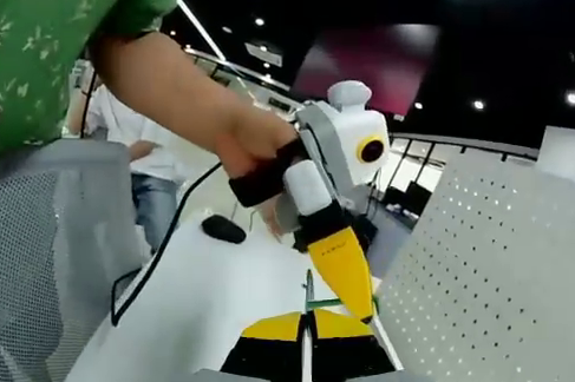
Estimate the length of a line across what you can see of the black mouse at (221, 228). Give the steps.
True size ≈ 9.3 cm
Opposite edges: (205, 220), (244, 240)
Size in the image = √((244 - 205)² + (240 - 220)²) = 44 px
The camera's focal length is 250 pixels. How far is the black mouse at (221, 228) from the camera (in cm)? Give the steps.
Distance = focal length × true size / size in the image = 250 × 9.3 / 44 = 52.8 cm
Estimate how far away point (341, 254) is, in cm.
12.7
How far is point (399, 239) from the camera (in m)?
2.17
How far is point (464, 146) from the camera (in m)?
4.07
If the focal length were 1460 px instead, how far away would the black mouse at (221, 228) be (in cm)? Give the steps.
Distance = focal length × true size / size in the image = 1460 × 9.3 / 44 = 308.6 cm
